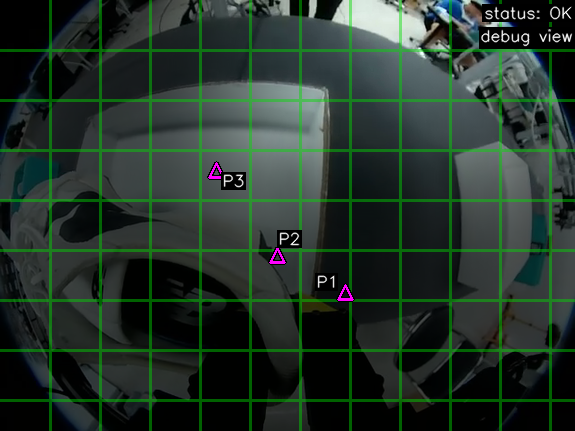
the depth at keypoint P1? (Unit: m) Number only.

0.28

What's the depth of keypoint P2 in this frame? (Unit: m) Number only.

0.27

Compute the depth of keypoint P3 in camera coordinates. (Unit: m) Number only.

0.26

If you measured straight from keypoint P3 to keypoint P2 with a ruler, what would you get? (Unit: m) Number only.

0.15

